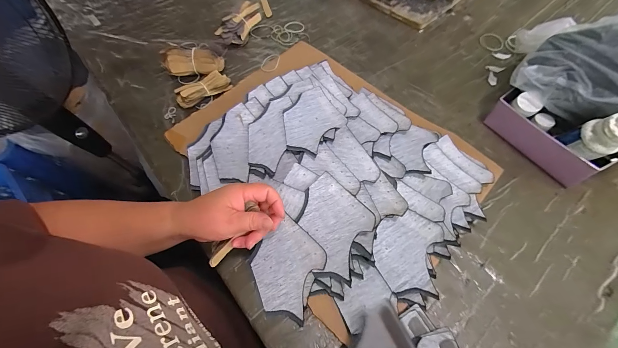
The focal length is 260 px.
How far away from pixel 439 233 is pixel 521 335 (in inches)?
5.81

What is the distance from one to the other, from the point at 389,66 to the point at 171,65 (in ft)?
1.487

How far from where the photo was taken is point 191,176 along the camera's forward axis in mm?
438

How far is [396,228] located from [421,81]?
0.335m

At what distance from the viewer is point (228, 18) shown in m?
0.584

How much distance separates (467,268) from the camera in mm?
365

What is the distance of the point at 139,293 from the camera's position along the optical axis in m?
0.240

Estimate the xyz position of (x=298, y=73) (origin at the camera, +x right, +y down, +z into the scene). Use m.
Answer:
(-0.021, -0.195, 0.513)

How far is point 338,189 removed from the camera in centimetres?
37.8

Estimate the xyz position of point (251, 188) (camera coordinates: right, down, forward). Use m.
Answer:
(-0.071, 0.018, 0.325)

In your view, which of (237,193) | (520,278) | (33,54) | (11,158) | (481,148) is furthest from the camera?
(11,158)

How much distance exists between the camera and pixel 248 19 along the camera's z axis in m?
0.612

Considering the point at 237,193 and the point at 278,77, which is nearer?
the point at 237,193

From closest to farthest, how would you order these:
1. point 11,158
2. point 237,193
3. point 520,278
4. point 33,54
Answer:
point 237,193 < point 520,278 < point 33,54 < point 11,158

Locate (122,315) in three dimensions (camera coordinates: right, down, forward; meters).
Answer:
(-0.152, 0.115, 0.216)

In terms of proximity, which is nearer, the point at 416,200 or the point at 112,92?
the point at 416,200

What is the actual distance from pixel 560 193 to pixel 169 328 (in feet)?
1.814

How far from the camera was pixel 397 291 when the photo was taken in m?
0.341

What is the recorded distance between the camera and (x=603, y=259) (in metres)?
0.355

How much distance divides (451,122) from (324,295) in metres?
0.383

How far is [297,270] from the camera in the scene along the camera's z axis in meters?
0.356

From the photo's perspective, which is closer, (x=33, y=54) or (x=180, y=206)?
(x=180, y=206)

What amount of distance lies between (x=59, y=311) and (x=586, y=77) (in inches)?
25.19
